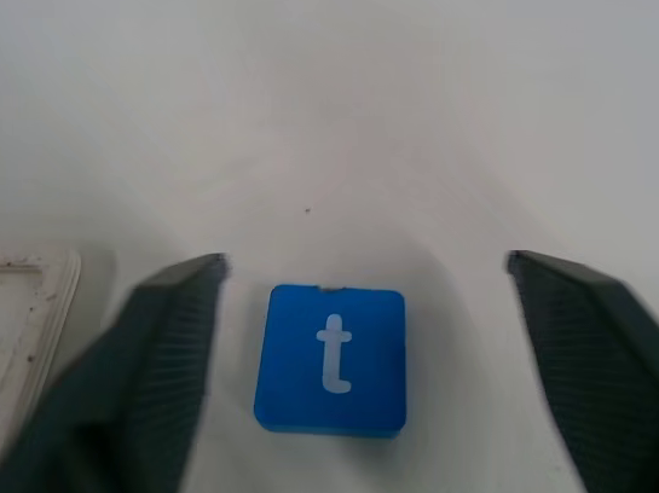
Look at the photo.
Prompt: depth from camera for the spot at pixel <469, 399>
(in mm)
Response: About 102 mm.

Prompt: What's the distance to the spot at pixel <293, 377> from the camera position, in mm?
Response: About 104 mm.

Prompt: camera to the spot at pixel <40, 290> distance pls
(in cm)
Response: About 12.2 cm.

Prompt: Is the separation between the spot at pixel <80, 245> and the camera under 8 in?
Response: Yes.

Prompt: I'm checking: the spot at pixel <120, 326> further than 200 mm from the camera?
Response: No.

